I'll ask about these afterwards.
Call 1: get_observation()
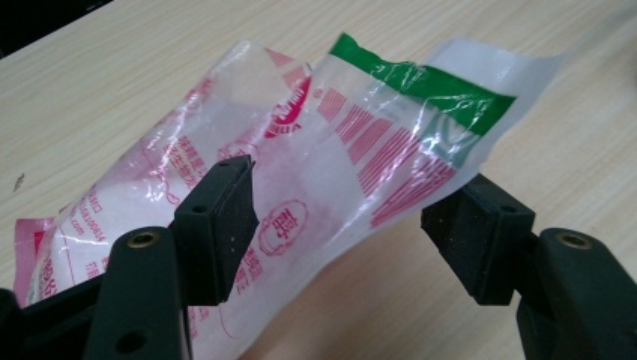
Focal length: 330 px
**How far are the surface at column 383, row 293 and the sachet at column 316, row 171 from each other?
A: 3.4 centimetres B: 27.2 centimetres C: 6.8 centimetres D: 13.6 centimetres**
C

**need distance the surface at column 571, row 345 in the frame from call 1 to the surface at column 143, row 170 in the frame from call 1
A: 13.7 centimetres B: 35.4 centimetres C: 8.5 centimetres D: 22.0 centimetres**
A

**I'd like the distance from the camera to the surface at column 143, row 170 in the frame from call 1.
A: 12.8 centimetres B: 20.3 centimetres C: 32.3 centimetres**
A

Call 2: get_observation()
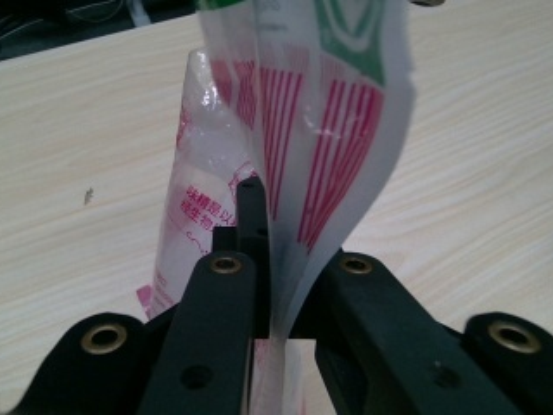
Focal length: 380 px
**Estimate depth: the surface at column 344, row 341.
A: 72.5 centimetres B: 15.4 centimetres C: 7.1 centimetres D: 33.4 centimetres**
C

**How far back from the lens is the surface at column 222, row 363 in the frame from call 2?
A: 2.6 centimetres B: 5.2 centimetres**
B

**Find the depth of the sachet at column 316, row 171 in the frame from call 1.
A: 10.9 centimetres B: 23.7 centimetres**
A

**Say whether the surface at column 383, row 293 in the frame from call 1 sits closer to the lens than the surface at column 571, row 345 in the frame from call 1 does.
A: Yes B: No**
B

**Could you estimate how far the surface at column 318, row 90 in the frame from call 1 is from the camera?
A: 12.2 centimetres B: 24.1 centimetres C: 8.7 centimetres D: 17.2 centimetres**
A

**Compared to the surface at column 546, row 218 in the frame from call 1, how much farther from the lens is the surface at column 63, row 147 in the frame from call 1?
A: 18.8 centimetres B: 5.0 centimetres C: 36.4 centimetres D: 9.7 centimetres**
D

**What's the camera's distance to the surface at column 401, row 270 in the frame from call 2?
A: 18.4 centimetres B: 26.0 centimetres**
B

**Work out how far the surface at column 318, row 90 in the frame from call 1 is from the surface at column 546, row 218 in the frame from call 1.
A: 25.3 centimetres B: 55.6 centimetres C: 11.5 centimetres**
C

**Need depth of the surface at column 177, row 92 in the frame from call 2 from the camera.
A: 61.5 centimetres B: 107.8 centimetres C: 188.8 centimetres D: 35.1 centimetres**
D

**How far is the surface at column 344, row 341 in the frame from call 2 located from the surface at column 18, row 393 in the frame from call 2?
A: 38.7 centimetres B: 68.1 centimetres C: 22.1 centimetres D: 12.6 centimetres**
C

